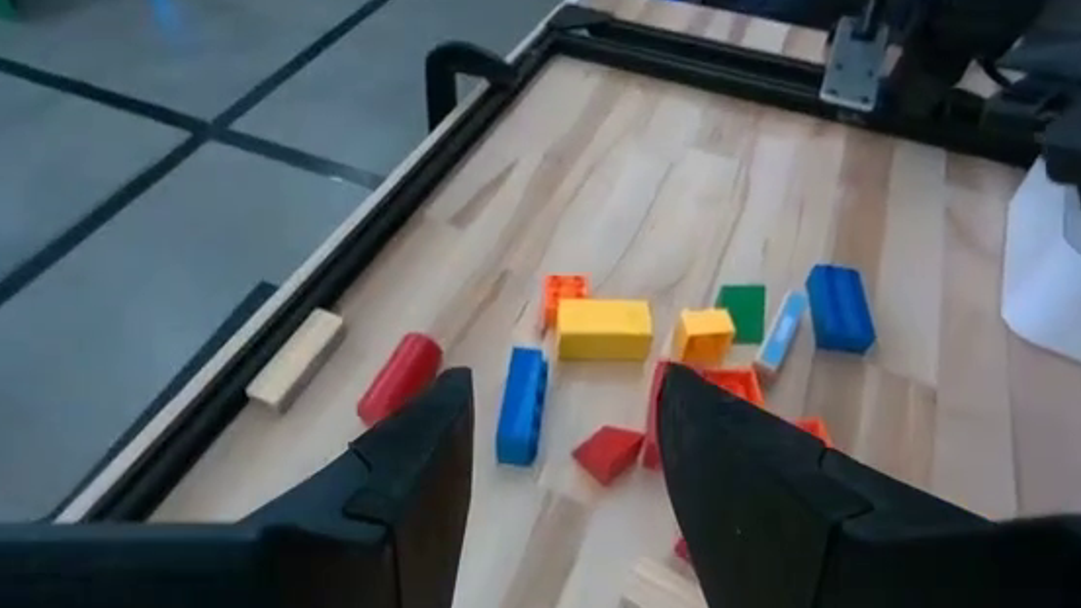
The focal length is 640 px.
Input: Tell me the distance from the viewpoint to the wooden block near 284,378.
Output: About 40.4cm
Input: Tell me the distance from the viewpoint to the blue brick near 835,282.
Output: About 45.4cm
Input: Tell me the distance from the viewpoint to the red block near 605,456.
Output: About 37.0cm
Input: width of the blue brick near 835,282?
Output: About 3.6cm
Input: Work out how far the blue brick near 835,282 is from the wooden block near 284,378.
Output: About 38.8cm
